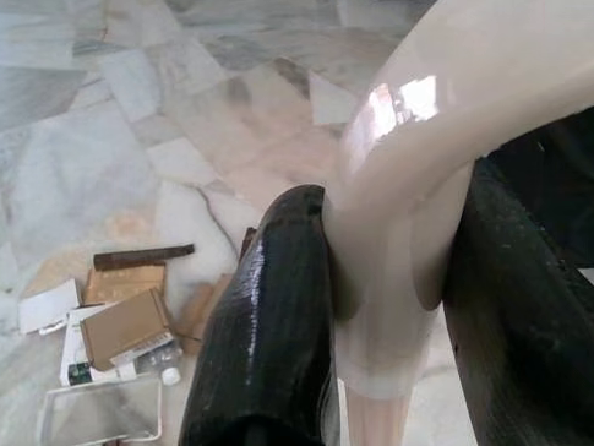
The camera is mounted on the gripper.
Depth to the spot at (167, 333), please. Measure in m. 0.770 m.
For this image, determine the depth of the spot at (238, 166). Measure in m. 1.126 m.
Who's closer to the camera, the spot at (311, 102) or the spot at (194, 219)? The spot at (194, 219).
Give me the range from the camera to the spot at (251, 118). Measure in m. 1.242 m.
Tell me the distance from the camera to the spot at (266, 117). Measure in m. 1.247 m.
